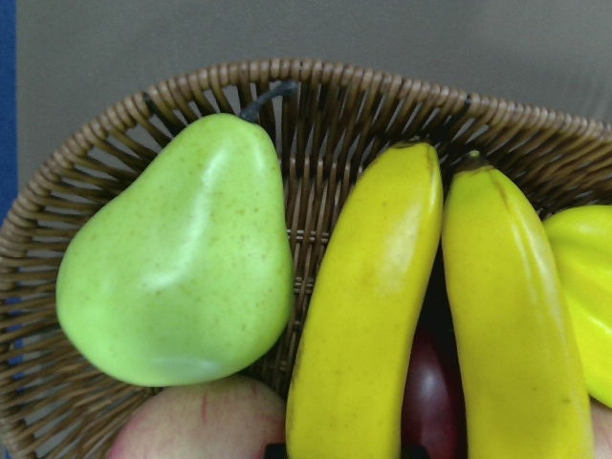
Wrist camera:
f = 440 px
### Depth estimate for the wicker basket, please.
142 mm.

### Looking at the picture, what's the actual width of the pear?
79 mm.

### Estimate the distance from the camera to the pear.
126 mm.

